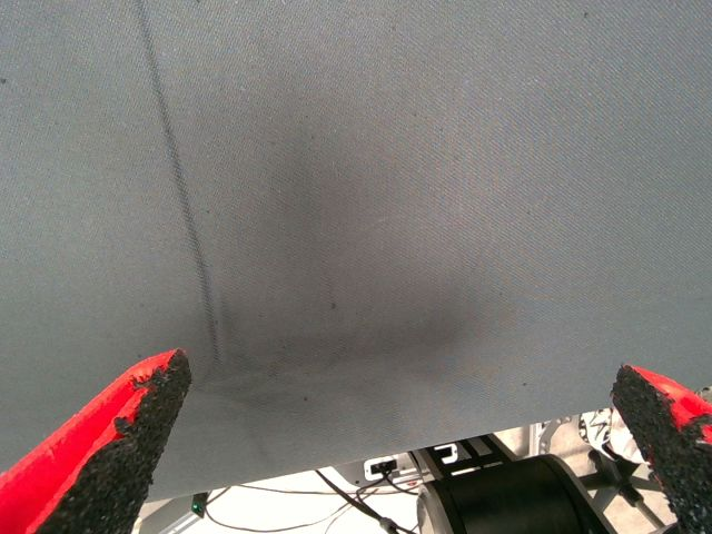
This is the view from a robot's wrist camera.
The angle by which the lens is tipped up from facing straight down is 22°.
